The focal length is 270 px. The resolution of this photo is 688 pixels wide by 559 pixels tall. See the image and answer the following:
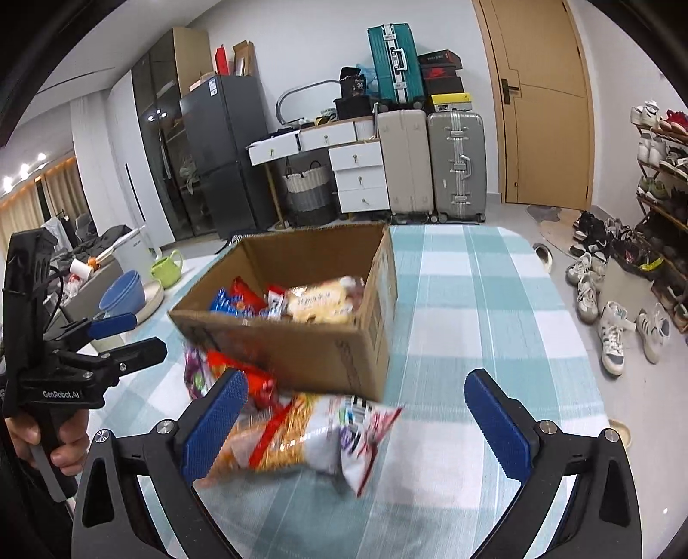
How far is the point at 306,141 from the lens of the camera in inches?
59.97

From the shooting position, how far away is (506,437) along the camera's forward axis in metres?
0.07

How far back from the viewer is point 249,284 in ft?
1.07

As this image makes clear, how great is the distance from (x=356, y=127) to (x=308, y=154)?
689mm

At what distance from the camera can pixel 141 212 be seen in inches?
89.43

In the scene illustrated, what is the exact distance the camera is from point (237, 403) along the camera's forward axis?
0.319 feet

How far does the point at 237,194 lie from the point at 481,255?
79.99 inches

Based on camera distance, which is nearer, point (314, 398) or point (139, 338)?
point (314, 398)

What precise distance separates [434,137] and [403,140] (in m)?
0.19

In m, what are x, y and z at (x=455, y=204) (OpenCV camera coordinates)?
(0.625, -0.600, 1.529)

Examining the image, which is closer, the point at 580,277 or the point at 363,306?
the point at 363,306

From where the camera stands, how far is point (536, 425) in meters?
0.06

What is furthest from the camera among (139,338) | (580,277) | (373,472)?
(580,277)

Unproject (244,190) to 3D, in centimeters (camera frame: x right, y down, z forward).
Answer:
(-89.2, -85.1, 182.6)

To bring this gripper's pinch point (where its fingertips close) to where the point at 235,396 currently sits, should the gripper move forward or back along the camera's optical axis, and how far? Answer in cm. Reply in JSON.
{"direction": "back", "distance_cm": 3.3}

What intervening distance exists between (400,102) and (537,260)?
1.47 metres

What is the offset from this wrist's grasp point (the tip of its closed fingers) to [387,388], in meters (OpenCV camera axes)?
(0.026, 0.045, 0.100)

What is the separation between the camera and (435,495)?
14.2 cm

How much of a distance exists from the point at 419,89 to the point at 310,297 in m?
1.66

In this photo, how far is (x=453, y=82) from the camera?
45.72 inches

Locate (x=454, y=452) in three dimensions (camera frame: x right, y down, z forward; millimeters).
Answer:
(74, 117, 166)

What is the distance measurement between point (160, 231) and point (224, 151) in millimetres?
1535

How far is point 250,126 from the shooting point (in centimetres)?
168.4

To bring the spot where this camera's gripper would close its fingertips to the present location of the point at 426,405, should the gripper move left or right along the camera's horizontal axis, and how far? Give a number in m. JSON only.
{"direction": "right", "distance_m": 0.058}

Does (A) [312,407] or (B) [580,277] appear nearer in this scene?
(A) [312,407]

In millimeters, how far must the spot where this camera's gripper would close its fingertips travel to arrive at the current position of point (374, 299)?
65

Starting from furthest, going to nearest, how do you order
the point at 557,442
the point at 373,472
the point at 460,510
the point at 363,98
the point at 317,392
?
the point at 363,98
the point at 317,392
the point at 373,472
the point at 460,510
the point at 557,442
